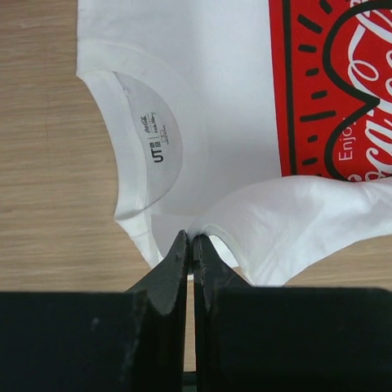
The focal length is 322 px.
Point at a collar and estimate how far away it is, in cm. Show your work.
Pixel: (147, 135)
Edge pixels: (116, 153), (204, 130)
Apparent size = sqrt((204 - 116)^2 + (153 - 130)^2) = 91 px
Physical size: about 9.0 cm
Depth = focal length * physical size / apparent size = 322 * 9.0 / 91 = 31.8 cm
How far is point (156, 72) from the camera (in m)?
0.291
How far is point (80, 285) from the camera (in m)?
0.374
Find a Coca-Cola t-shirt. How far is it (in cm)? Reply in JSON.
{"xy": [207, 72], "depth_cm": 29.1}
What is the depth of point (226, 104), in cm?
30.0
